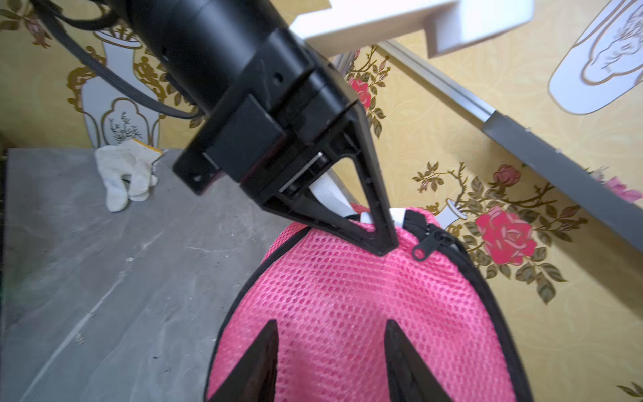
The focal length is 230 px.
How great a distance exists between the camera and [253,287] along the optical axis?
0.440 ft

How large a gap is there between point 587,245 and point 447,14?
1.932 ft

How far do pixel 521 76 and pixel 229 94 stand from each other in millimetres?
619

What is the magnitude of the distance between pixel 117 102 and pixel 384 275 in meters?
0.621

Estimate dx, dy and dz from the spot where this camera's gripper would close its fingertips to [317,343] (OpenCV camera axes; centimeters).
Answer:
(-0.6, 1.6, 1.9)

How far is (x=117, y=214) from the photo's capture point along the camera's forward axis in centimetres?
40.5

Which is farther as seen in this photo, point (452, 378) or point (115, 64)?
point (115, 64)

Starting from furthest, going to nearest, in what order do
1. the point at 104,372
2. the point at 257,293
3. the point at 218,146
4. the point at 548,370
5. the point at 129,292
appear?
the point at 548,370 > the point at 129,292 > the point at 104,372 > the point at 257,293 > the point at 218,146

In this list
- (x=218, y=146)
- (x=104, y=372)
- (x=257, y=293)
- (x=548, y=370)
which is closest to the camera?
(x=218, y=146)

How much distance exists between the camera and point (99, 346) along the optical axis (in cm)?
29.0

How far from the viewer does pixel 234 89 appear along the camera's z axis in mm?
74

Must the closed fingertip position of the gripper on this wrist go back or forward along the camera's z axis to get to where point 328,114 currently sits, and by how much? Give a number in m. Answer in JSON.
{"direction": "back", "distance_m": 0.017}

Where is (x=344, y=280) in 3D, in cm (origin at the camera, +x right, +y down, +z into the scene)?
(0.9, 4.1, 12.7)

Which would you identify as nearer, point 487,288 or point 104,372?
point 487,288

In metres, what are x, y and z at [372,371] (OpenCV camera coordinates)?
(0.021, 0.075, 0.108)

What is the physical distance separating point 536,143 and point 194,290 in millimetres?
589

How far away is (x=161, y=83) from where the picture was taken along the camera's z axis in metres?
0.492

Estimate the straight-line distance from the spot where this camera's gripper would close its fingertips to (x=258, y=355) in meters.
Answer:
0.031

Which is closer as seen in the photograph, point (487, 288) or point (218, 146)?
point (218, 146)

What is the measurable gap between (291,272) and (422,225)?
0.265 ft

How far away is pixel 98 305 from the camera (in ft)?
1.037

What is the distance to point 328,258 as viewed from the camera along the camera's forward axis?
13.4 centimetres

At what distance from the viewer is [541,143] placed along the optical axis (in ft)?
1.125

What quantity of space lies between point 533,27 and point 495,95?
0.398 feet

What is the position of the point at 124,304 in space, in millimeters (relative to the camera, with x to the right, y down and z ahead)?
(-298, 139, 328)

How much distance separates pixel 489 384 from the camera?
0.354 ft

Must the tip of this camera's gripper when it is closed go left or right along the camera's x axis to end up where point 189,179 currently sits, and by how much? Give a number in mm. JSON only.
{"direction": "left", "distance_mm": 56}
